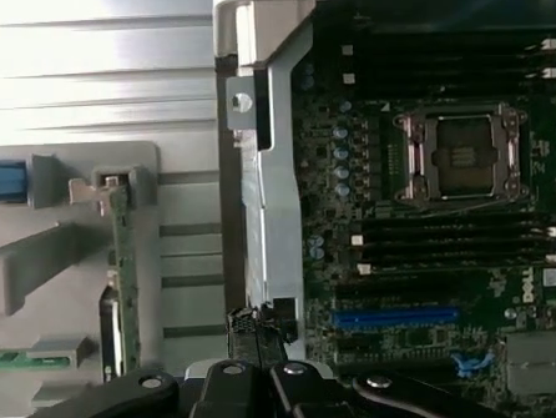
In camera coordinates, the motherboard at (531, 291) has a depth of 15.5 inches.
distance from the gpu at (119, 253) to the motherboard at (531, 291) is roughly 12.1 inches
Between the spot at pixel (279, 210) and the gpu at (119, 253), the greater distance from the camera belongs to the gpu at (119, 253).
The spot at pixel (438, 5) appears at a camera distance of 11.8 inches.
Measured from the camera, the spot at pixel (268, 127) is 8.8 inches away.
Looking through the camera, the spot at pixel (345, 139) is about 14.3 inches away.
Relative to the camera, the spot at pixel (114, 278) sits at a depth of 11.4 inches.
